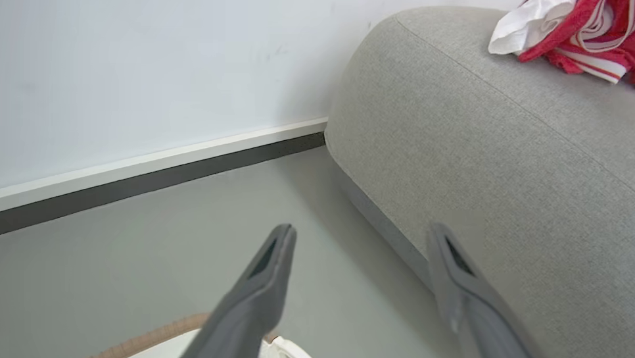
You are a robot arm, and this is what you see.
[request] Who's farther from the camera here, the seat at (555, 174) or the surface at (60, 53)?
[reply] That would be the surface at (60, 53).
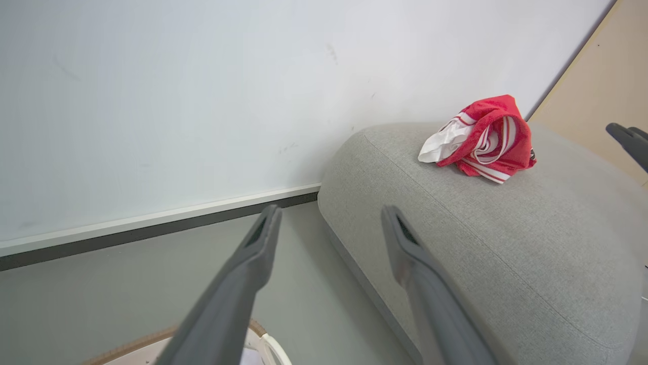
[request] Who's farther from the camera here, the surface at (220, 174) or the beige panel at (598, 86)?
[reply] That would be the beige panel at (598, 86).
